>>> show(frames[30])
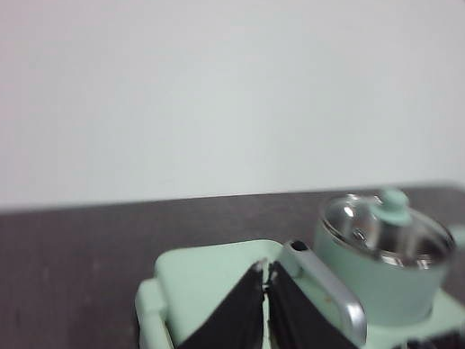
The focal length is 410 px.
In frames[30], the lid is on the right.
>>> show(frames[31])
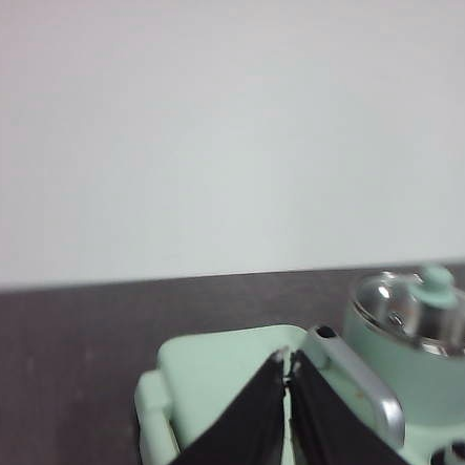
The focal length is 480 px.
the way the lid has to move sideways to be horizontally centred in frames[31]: left.
